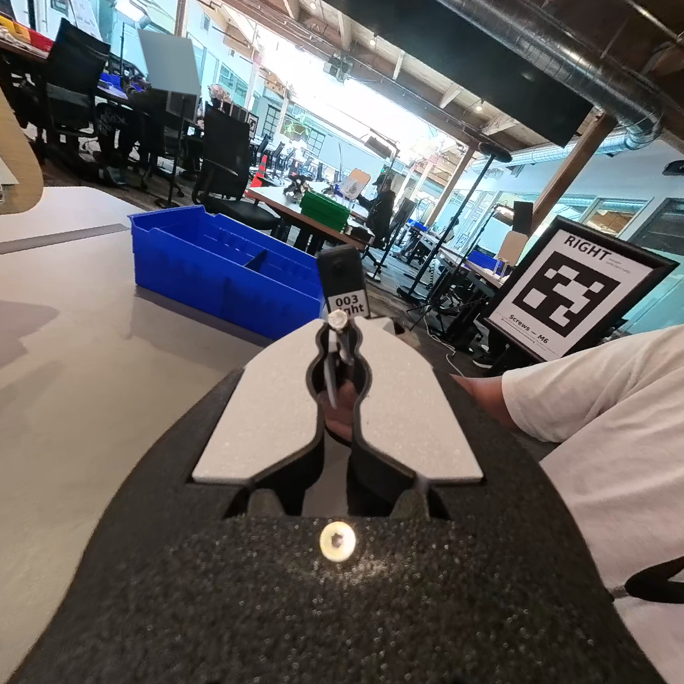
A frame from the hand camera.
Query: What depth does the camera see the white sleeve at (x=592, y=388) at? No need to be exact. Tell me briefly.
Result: Estimated at 0.4 m.
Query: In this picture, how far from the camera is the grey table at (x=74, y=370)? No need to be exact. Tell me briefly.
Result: 0.3 m or so.
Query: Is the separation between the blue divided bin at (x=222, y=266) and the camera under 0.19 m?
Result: no
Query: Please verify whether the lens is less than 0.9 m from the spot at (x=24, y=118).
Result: no
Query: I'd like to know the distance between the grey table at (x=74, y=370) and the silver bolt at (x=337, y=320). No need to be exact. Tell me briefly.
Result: 0.3 m or so.
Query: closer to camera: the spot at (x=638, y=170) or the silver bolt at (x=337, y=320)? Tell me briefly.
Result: The silver bolt at (x=337, y=320).
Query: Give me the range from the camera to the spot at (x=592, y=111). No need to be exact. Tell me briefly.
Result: Roughly 3.6 m.
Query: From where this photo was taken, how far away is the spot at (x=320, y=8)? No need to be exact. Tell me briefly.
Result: Roughly 4.6 m from the viewpoint.
